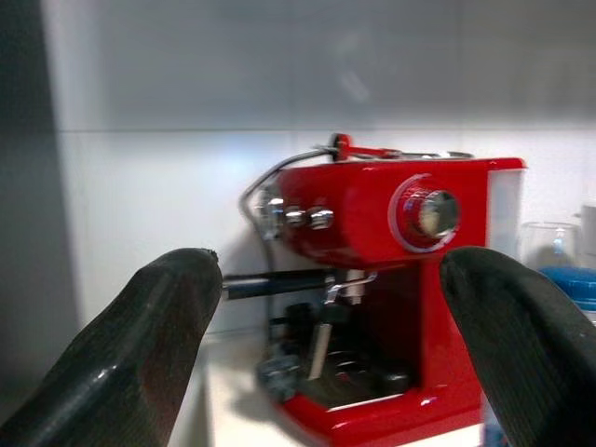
**Compute the depth of pixel (213, 290) in camera coordinates. (in meters) Round it.**
0.10

**What's the distance from my viewpoint to pixel (372, 386)? (in meters) Round it.**
0.39

**Depth estimate for pixel (148, 176), please. (in meters) Round it.**
0.49

**How far away from the viewer does pixel (426, 279) sit? (in meters) Round it.**
0.37

**How far is it from pixel (426, 279) over to pixel (148, 176)? (in meters) Round it.**
0.37

**How far away from the viewer does pixel (225, 247) sit? (in meters) Round it.**
0.52

**Estimate the camera's range to pixel (289, 122). (in meters) Round it.**
0.54

**What's the camera depth reading for pixel (86, 180)? (in meters) Round it.**
0.47

